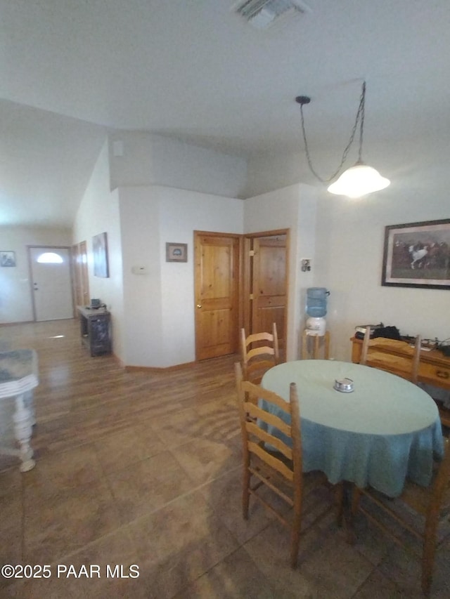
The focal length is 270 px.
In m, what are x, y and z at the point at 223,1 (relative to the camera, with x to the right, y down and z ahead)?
(-0.01, -1.71, 1.56)

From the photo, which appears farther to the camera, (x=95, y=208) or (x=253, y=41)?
(x=95, y=208)

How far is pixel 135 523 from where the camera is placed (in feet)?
5.32

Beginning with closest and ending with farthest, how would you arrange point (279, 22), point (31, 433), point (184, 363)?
point (279, 22)
point (31, 433)
point (184, 363)

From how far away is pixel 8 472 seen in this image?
78.4 inches

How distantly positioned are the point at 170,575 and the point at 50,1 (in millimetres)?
3219

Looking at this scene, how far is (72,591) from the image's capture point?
1.29 metres

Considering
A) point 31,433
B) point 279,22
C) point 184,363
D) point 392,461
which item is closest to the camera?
point 392,461

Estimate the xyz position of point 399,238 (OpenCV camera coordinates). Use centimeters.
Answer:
(191, -67, 298)

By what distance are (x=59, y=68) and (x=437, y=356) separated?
157 inches

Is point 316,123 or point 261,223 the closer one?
point 316,123

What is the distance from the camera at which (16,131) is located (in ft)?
11.9

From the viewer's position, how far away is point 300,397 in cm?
159

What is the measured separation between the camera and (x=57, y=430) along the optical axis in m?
2.50

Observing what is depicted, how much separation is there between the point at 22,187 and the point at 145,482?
5454 mm

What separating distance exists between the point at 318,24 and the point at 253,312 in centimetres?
348

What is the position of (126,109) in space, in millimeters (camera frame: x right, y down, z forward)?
(-1031, -1995, 2867)

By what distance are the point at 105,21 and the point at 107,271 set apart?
10.1 ft

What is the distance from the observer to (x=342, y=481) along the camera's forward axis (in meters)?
1.51

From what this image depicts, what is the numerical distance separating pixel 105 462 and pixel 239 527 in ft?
3.72

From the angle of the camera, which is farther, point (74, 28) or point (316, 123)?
point (316, 123)

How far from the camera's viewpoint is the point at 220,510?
5.57ft

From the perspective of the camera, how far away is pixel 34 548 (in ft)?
4.83
